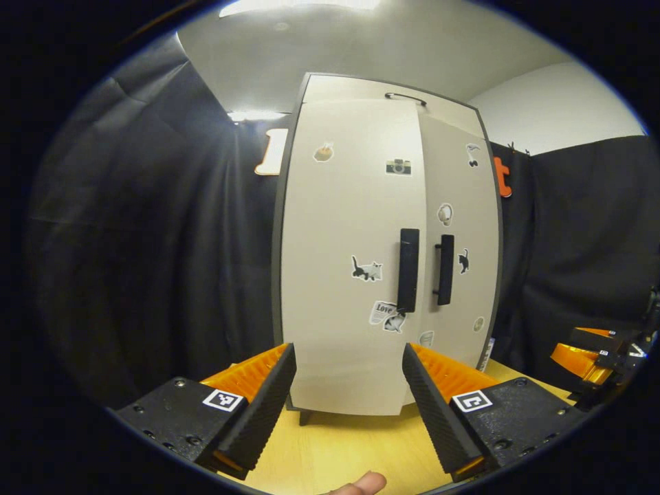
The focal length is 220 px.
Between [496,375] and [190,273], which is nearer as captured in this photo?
[496,375]

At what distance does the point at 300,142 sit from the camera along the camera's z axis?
11.22 inches

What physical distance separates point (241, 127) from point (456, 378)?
1.221m

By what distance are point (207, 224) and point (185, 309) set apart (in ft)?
1.307

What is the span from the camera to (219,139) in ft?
2.711

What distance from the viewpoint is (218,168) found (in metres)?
0.850

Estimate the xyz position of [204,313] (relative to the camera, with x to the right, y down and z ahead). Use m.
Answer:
(-0.529, 0.304, 0.771)

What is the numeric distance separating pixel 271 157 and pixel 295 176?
73.0 centimetres

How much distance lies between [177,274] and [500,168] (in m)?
1.510

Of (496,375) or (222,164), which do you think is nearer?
(496,375)

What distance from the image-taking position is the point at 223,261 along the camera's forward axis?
86.4 centimetres

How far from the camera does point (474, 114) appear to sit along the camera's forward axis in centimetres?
33.8

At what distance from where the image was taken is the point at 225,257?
86.2 cm

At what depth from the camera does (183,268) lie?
70.5 centimetres

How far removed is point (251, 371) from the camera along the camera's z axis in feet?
0.328

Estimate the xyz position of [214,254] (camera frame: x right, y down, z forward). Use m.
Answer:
(-0.494, 0.033, 0.843)

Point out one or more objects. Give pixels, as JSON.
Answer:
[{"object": "counter", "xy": [345, 447]}, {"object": "shoe cabinet", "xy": [351, 275]}]
